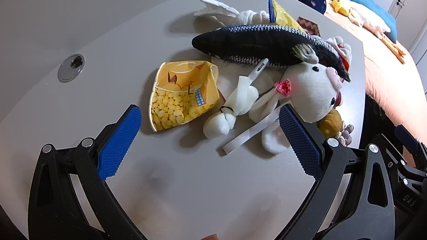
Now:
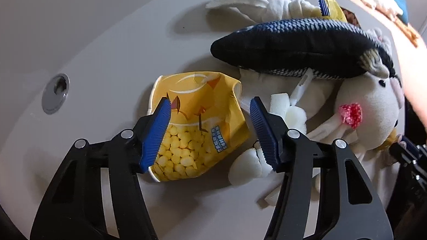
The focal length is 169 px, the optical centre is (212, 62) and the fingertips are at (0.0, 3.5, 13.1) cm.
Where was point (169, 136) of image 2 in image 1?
[167, 98]
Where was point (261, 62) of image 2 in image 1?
[222, 50]
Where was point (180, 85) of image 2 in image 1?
[177, 68]
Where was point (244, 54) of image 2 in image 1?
[211, 44]
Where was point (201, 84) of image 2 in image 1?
[192, 68]
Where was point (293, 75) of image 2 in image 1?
[246, 62]
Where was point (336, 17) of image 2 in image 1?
[286, 24]
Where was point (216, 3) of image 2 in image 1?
[201, 13]
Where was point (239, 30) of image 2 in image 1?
[211, 30]
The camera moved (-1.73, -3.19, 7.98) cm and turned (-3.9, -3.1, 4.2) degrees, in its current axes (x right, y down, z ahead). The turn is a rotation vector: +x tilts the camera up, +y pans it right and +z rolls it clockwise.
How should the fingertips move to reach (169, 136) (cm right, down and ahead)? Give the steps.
Same point in image 1: (167, 98)
Lens distortion: too large to triangulate
Depth ≈ 11.6 cm
Right of the camera ≈ -3.2 cm
Down from the camera ≈ 5.6 cm
From the fingertips = (right, down, depth) − fingertips = (-3.2, 5.6, 11.6) − (0.0, 3.5, 13.1) = (-3.2, 2.1, -1.5) cm
Between the fingers? maybe
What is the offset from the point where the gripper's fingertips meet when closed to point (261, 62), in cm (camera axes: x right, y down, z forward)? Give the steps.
Same point in image 1: (222, 50)
Lens distortion: small
Corrected for the turn = (222, 50) rotated by (3.9, 3.1, -4.2) degrees = (230, 37)
Disparity in x = 230 − 261 = -31 px
Pixels from centre = 230 − 212 = 18 px
Depth = (focal length × move right − pixels from centre × move ahead) ÷ disparity = (169 × (-1.73) − 18 × 7.98) ÷ (-31) = (-292.37 − 143.64) ÷ (-31) = -436.01 ÷ (-31) = 14.1 cm
Right of the camera ≈ 4.3 cm
Down from the camera ≈ 0.0 cm
From the fingertips = (right, down, depth) − fingertips = (4.3, 0.0, 14.1) − (0.0, 3.5, 13.1) = (4.3, -3.5, 1.0) cm
Between the fingers? no
